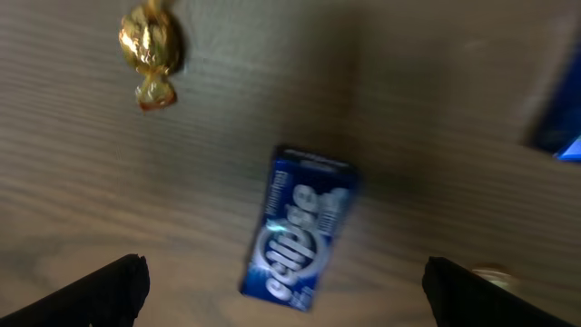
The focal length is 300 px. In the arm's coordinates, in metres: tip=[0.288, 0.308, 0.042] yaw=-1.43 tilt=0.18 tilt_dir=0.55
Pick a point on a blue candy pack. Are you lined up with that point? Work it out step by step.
Blue candy pack: pixel (300, 226)
Where the gripper would land: (297, 203)
Offset right in the image ≈ 0.001 m
Offset up in the image ≈ -0.012 m
Image right, in the arm's axes = (cos(yaw), sin(yaw)) = (cos(-1.43), sin(-1.43)) = (0.140, -0.990)
Image up, in the arm's axes = (-sin(yaw), cos(yaw)) = (0.990, 0.140)
Move = offset right × image right + offset up × image up = 0.001 × (0.140, -0.990) + (-0.012) × (0.990, 0.140) = (-0.012, -0.003) m
Target = tip + move = (0.288, 0.308) + (-0.012, -0.003) = (0.276, 0.305) m
Distance to move = √((-0.012)² + (-0.003)²) = 0.012 m
Lined up (within 0.02 m)? 0.012 < 0.02, so yes
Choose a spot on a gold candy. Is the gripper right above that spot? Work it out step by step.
Gold candy: pixel (149, 45)
Where the gripper would land: (297, 203)
Offset right in the image ≈ -0.061 m
Offset up in the image ≈ 0.067 m
Image right, in the arm's axes = (cos(yaw), sin(yaw)) = (cos(-1.43), sin(-1.43)) = (0.140, -0.990)
Image up, in the arm's axes = (-sin(yaw), cos(yaw)) = (0.990, 0.140)
Move = offset right × image right + offset up × image up = -0.061 × (0.140, -0.990) + 0.067 × (0.990, 0.140) = (0.058, 0.070) m
Target = tip + move = (0.288, 0.308) + (0.058, 0.070) = (0.346, 0.378) m
Distance to move = √(0.058² + 0.070²) = 0.091 m
Lined up (within 0.02 m)? 0.091 ≥ 0.02, so no
